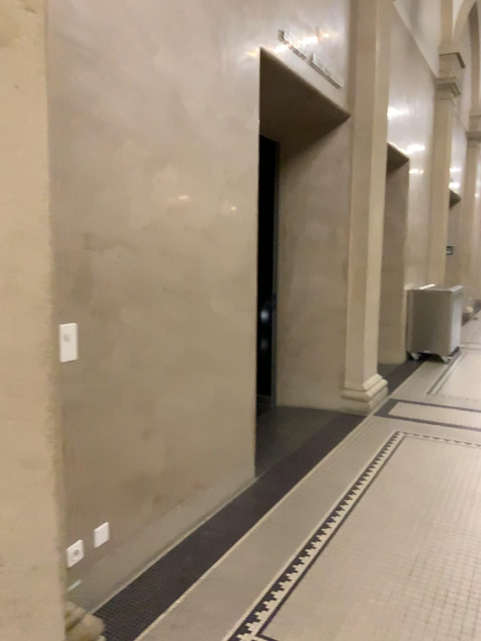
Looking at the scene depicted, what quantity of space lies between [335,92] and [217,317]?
2.51 meters

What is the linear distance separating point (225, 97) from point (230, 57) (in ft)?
0.77

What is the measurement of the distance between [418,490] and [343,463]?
23.1 inches

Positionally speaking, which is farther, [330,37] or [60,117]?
[330,37]

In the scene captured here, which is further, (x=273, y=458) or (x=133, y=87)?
(x=273, y=458)

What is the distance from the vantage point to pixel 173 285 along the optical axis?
8.77ft

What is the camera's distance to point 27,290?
145cm

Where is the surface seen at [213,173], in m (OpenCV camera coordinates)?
(-0.16, -0.79, 2.93)

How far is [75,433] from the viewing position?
2.14 meters

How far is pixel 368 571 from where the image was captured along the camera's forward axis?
2.56 m

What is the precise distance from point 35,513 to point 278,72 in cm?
315

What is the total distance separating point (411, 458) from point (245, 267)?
1908 mm

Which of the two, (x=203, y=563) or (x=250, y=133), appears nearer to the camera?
(x=203, y=563)

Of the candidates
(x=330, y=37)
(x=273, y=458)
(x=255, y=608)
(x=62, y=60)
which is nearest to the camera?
(x=62, y=60)

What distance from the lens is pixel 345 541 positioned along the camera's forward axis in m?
2.81

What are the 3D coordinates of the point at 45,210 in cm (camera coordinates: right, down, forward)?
(-55, -30, 150)

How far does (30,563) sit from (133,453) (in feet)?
3.16

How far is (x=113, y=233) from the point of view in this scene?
2260mm

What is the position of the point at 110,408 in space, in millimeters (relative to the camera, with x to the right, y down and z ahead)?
(-565, 386, 2318)

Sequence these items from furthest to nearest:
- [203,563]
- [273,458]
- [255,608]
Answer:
1. [273,458]
2. [203,563]
3. [255,608]

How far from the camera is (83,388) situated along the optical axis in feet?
7.08

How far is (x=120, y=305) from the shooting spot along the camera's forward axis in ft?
7.66

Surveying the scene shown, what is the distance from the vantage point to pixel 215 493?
3.20 meters
